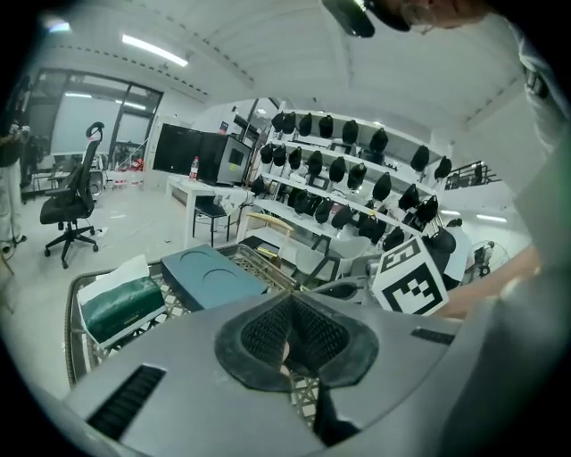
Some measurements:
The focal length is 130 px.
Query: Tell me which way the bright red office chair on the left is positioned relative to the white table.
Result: The office chair on the left is black, not red, and it stands to the left of the white table.
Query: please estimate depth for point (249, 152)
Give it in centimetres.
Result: 130cm
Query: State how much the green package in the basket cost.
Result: Can't tell from a photo.
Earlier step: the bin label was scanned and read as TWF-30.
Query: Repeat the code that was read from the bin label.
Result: The bin label was read as TWF-30.
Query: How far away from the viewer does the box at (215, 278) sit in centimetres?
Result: 28cm
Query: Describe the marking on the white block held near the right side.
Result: It has a black-and-white square marker pattern, like a fiducial tag.
